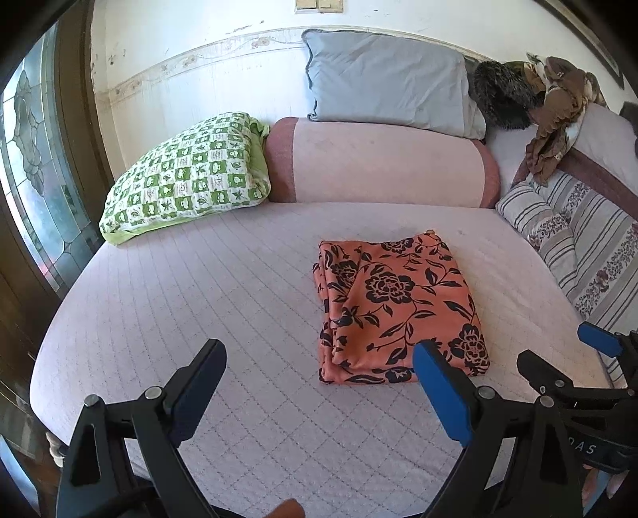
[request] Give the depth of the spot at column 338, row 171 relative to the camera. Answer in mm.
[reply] About 672 mm
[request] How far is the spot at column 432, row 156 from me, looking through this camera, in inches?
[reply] About 25.8 in
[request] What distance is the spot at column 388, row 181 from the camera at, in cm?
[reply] About 67.6 cm
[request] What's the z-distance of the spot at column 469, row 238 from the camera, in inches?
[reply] About 20.2 in
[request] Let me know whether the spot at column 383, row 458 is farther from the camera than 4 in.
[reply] Yes
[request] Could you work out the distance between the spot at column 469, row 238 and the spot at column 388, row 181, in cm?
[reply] About 29.5 cm
